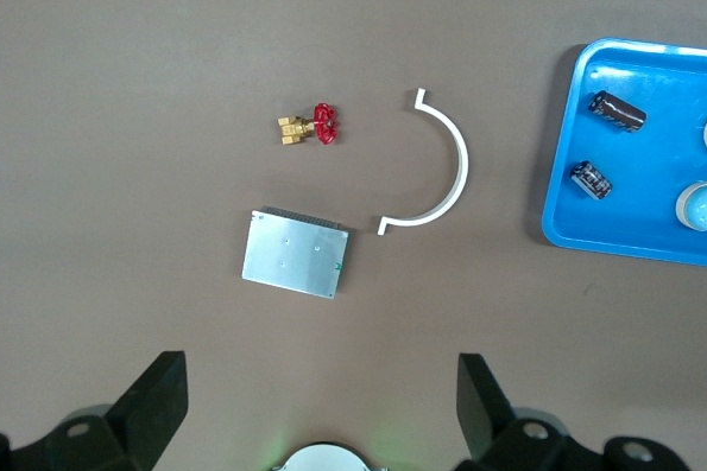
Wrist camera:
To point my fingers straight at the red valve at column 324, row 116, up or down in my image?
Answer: Up
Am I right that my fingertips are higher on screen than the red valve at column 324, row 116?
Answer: No
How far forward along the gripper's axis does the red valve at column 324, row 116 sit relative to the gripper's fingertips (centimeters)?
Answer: Approx. 42.3 cm
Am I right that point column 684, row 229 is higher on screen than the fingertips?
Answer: Yes
